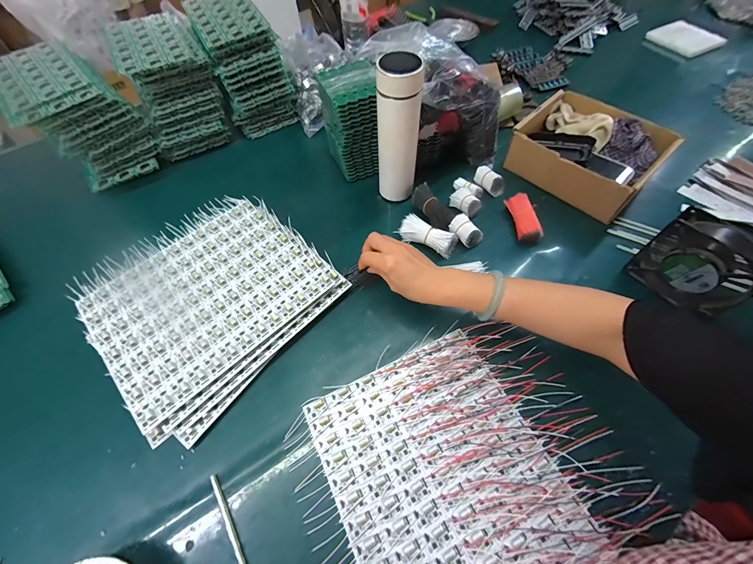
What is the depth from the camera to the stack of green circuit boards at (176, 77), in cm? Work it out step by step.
Edges: (139, 17), (206, 151)
Real size across the line of sight ~ 30.4 cm
Apparent size = sqrt((206 - 139)**2 + (151 - 17)**2) = 150 px
Focal length ~ 320 px
Depth = focal length * real size / apparent size = 320 * 30.4 / 150 = 64.9 cm
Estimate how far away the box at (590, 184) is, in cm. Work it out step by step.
Edges: (518, 122), (641, 190)
Real size across the line of sight ~ 25.3 cm
Apparent size = sqrt((641 - 518)**2 + (190 - 122)**2) = 141 px
Depth = focal length * real size / apparent size = 320 * 25.3 / 141 = 57.4 cm
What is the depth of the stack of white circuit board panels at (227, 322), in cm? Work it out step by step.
Edges: (297, 232), (124, 406)
Real size across the line of sight ~ 37.4 cm
Apparent size = sqrt((297 - 124)**2 + (406 - 232)**2) = 245 px
Depth = focal length * real size / apparent size = 320 * 37.4 / 245 = 48.8 cm
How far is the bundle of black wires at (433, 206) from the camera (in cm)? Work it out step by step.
Edges: (413, 191), (448, 229)
Real size across the line of sight ~ 9.1 cm
Apparent size = sqrt((448 - 413)**2 + (229 - 191)**2) = 52 px
Depth = focal length * real size / apparent size = 320 * 9.1 / 52 = 56.0 cm
